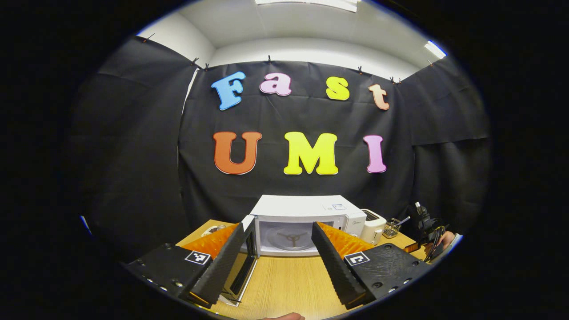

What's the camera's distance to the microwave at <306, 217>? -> 0.422 m.
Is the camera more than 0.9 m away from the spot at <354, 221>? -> No.
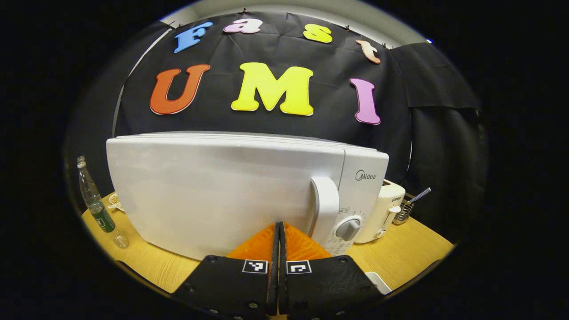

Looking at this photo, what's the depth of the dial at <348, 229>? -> 0.141 m.
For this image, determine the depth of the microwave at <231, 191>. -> 0.117 m.
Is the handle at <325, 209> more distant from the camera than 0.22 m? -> No.
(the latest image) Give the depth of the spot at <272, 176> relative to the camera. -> 0.118 m.
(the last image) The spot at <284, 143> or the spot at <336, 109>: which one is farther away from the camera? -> The spot at <336, 109>.
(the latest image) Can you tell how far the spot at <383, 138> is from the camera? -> 0.602 m.
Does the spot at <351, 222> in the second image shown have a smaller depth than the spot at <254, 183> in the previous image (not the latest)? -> Yes.
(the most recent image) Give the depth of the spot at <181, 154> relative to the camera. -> 0.102 m.
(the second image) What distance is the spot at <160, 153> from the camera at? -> 0.099 m.
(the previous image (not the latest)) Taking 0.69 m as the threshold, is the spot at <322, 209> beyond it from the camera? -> No.
